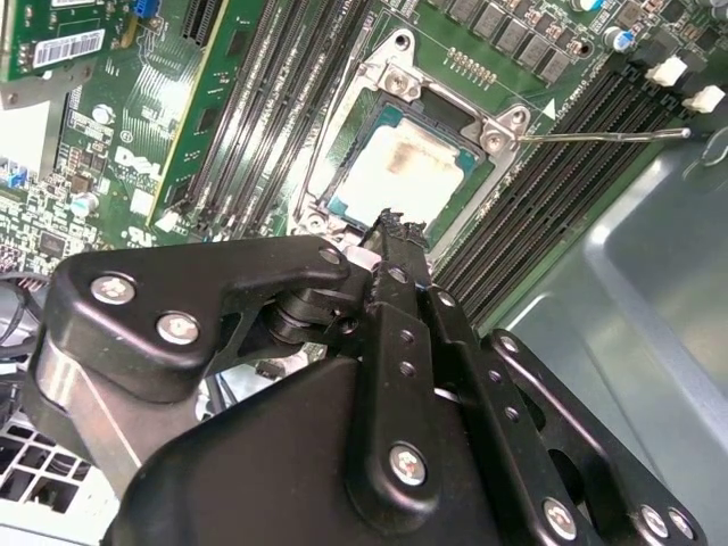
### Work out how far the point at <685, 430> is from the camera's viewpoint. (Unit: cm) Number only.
13.8

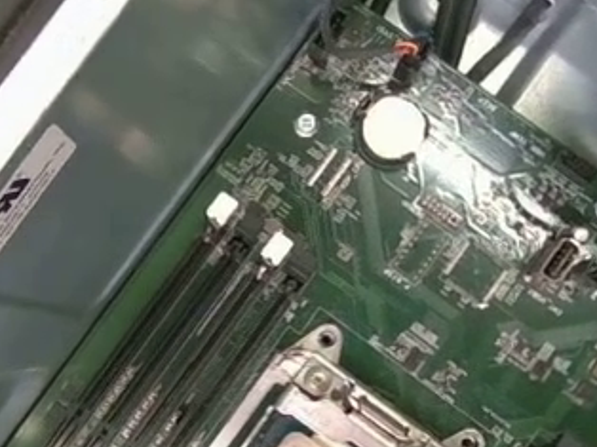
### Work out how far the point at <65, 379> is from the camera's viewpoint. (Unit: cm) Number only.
23.4

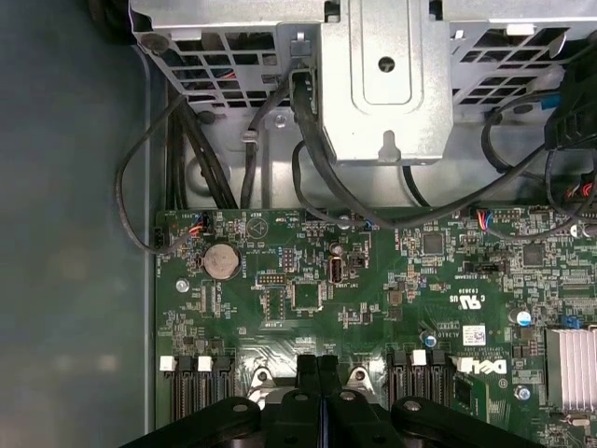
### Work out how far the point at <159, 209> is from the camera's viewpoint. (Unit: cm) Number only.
22.2

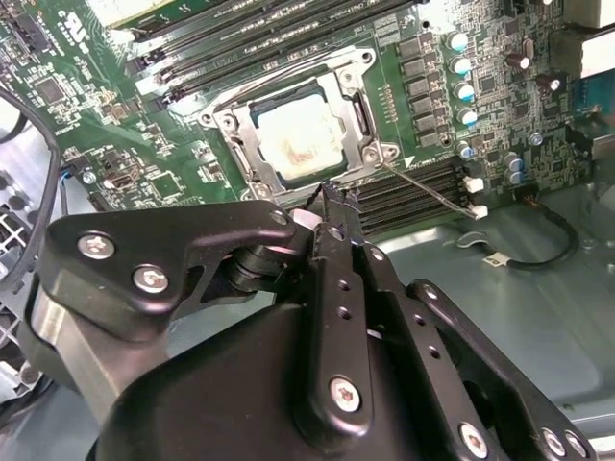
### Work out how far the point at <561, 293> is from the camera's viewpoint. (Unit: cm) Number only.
18.8

